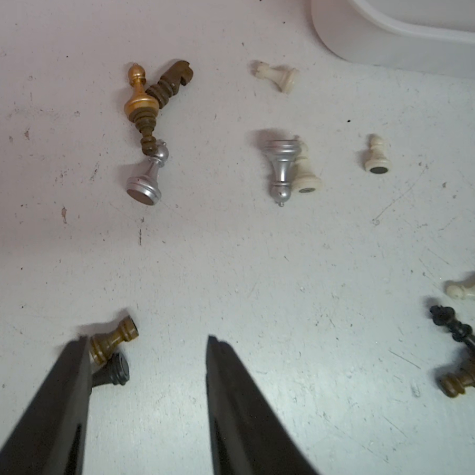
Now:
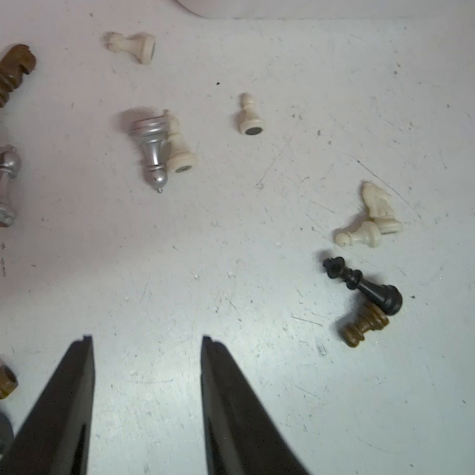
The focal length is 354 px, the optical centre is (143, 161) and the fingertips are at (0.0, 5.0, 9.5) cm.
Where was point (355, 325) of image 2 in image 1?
[456, 377]
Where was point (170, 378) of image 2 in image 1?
[264, 370]
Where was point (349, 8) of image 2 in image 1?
out of view
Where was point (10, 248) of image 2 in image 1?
[147, 223]
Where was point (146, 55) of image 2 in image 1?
[288, 86]
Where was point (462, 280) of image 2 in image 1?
out of view
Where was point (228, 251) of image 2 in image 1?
[335, 273]
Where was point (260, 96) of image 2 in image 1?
[389, 140]
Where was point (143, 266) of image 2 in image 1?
[255, 266]
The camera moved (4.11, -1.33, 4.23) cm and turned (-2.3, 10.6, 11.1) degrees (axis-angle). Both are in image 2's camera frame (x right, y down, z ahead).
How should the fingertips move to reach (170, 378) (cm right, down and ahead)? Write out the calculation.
In image 1: (264, 370)
Lens distortion: small
With the camera's turn undone = (264, 370) rotated by (2.3, -10.6, -11.1) degrees = (226, 322)
Parallax in x = 226 - 170 = 56 px
Pixels from centre = 226 - 143 = 83 px
Depth = (focal length * move right - pixels from centre * move ahead) / parallax = (354 * 4.11 - 83 * 4.23) / 56 = (1454.94 - 351.09) / 56 = 1103.85 / 56 = 19.7 cm
Right of the camera ~ 1.4 cm
Down from the camera ~ 11.3 cm
Offset = (right, down, depth) - fingertips = (1.4, 11.3, 19.7) - (0.0, 5.0, 9.5) = (1.4, 6.3, 10.2) cm
Between the fingers? no
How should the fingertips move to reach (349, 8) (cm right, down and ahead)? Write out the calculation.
In image 1: out of view, so can't triangulate
Depth ~ 22.7 cm
Right of the camera ~ 13.2 cm
Down from the camera ~ -9.2 cm
Offset = (right, down, depth) - fingertips = (13.2, -9.2, 22.7) - (0.0, 5.0, 9.5) = (13.2, -14.2, 13.2) cm
Between the fingers? no
